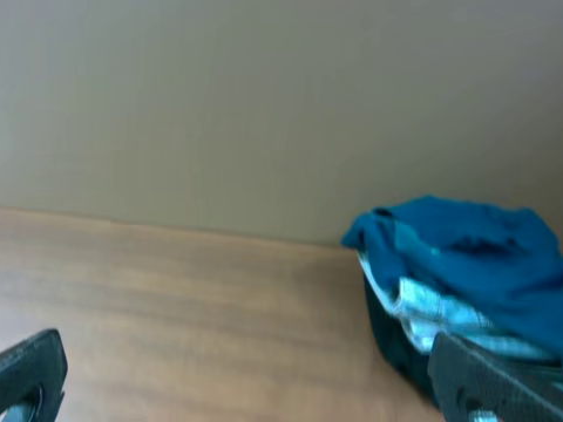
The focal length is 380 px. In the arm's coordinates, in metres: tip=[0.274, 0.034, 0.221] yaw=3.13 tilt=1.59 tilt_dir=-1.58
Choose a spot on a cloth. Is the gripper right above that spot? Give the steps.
Cloth: at (473, 247)
Going straight down, the gripper lands: below the image
Gap right in the image ≈ 0.238 m
Gap up in the image ≈ 0.293 m
Image right, in the arm's axes = (cos(yaw), sin(yaw)) = (cos(3.13), sin(3.13)) = (-1.000, 0.012)
Image up, in the arm's axes = (-sin(yaw), cos(yaw)) = (-0.012, -1.000)
Move = gap right × image right + gap up × image up = 0.238 × (-1.000, 0.012) + 0.293 × (-0.012, -1.000) = (-0.242, -0.290) m
New position = tip + move = (0.274, 0.034) + (-0.242, -0.290) = (0.032, -0.256) m
Length of the move = √((-0.242)² + (-0.290)²) = 0.378 m
Lined up (within 0.02 m)? 0.378 ≥ 0.02, so no
